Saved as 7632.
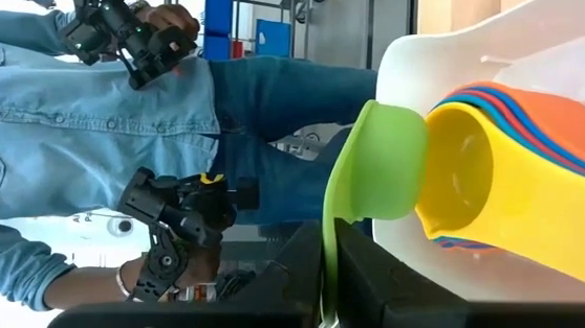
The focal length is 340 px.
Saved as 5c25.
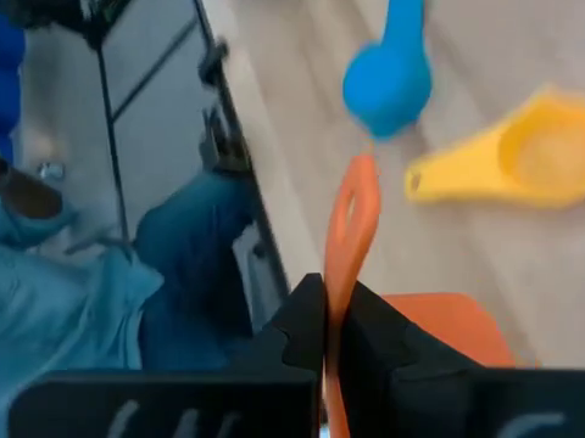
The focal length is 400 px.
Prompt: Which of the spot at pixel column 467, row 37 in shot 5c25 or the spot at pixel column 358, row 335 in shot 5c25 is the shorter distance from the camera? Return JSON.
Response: {"estimate": "spot at pixel column 358, row 335 in shot 5c25"}

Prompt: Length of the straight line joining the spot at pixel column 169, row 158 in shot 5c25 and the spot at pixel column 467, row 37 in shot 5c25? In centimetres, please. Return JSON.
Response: {"estimate_cm": 185.3}

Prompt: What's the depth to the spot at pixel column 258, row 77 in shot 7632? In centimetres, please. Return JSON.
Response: {"estimate_cm": 65.9}

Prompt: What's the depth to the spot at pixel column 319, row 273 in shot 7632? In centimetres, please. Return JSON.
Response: {"estimate_cm": 7.3}

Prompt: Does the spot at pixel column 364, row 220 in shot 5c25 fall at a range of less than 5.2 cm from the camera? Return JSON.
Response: {"estimate": false}

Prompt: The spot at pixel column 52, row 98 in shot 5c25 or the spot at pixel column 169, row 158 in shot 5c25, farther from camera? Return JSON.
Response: {"estimate": "spot at pixel column 52, row 98 in shot 5c25"}

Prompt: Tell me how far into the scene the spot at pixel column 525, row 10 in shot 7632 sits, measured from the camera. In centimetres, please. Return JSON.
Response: {"estimate_cm": 15.5}

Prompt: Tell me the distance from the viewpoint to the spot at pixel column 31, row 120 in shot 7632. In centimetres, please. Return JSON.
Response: {"estimate_cm": 49.1}

